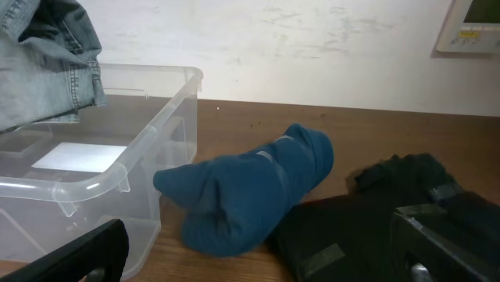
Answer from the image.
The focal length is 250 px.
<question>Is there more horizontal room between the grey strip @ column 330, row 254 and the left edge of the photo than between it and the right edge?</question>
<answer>Yes.</answer>
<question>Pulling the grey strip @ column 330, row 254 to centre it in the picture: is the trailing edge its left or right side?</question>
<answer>Right.</answer>
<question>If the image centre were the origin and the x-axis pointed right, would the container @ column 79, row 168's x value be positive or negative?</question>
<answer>Negative.</answer>
